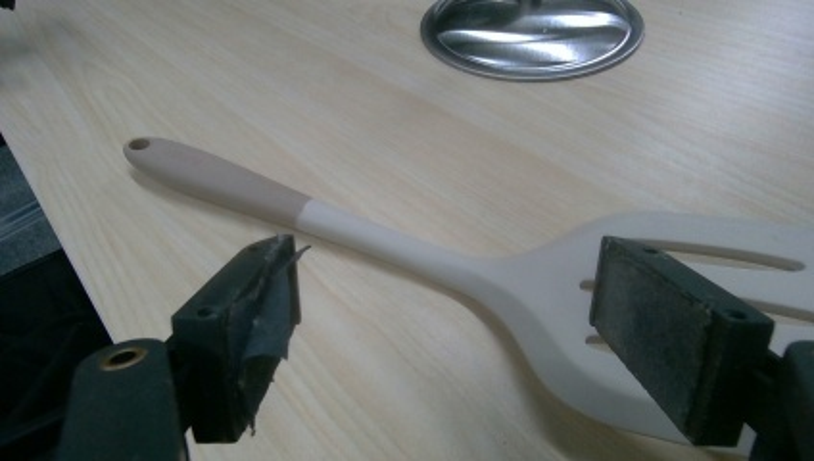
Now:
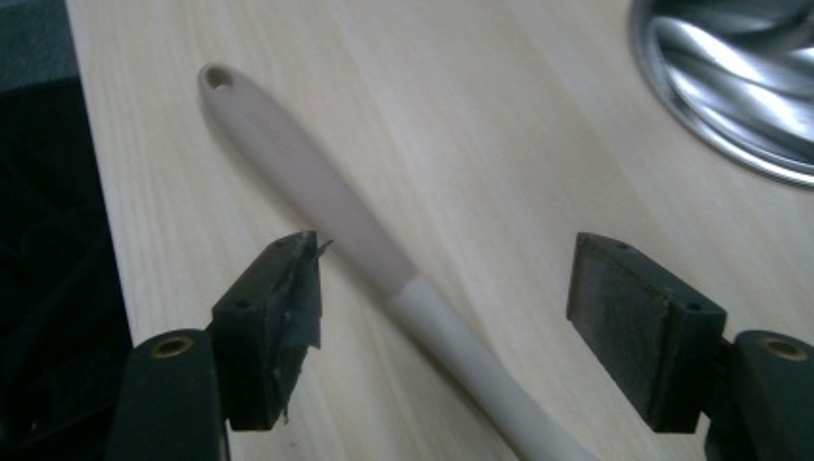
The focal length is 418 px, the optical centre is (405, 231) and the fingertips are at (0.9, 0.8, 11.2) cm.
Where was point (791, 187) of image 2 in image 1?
[561, 82]
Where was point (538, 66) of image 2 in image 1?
[370, 78]
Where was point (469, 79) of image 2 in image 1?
[324, 99]
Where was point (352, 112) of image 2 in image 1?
[244, 140]
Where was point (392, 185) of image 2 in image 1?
[286, 169]
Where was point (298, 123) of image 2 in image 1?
[205, 155]
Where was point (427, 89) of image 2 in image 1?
[295, 113]
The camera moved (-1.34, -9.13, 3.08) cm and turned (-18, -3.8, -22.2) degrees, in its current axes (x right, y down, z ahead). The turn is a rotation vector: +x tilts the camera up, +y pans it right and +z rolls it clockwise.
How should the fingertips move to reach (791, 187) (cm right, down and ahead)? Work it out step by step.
Match in image 1: (561, 82)
Lens distortion: small
With the camera's turn undone = (561, 82) rotated by (18, 3.8, 22.2) degrees = (703, 1)
Disparity in y = 1 − 187 = -186 px
Pixels from centre = 1 − 231 = -230 px
Depth = (focal length × move down − pixels from centre × move ahead) / disparity = (418 × (-9.13) − (-230) × 3.08) / (-186) = (-3816.34 − (-708.4)) / (-186) = -3107.94 / (-186) = 16.7 cm
Right of the camera ≈ 15.6 cm
Down from the camera ≈ -1.8 cm
Offset = (right, down, depth) − fingertips = (15.6, -1.8, 16.7) − (0.9, 0.8, 11.2) = (14.7, -2.6, 5.5) cm
Between the fingers? no
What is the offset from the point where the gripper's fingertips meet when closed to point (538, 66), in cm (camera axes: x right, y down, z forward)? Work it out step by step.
Match in image 1: (370, 78)
Lens distortion: small
With the camera's turn undone = (370, 78) rotated by (18, 3.8, 22.2) degrees = (494, -90)
Disparity in y = -90 − 66 = -156 px
Pixels from centre = -90 − 231 = -321 px
Depth = (focal length × move down − pixels from centre × move ahead) / disparity = (418 × (-9.13) − (-321) × 3.08) / (-156) = (-3816.34 − (-988.68)) / (-156) = -2827.66 / (-156) = 18.1 cm
Right of the camera = (x − centre x) × depth / focal length = (538 − 405) × 18.1 / 418 = 5.8 cm
Down from the camera = (y − centre y) × depth / focal length = (66 − 231) × 18.1 / 418 = -7.1 cm
Offset = (right, down, depth) − fingertips = (5.8, -7.1, 18.1) − (0.9, 0.8, 11.2) = (4.9, -7.9, 6.9) cm
Between the fingers? no
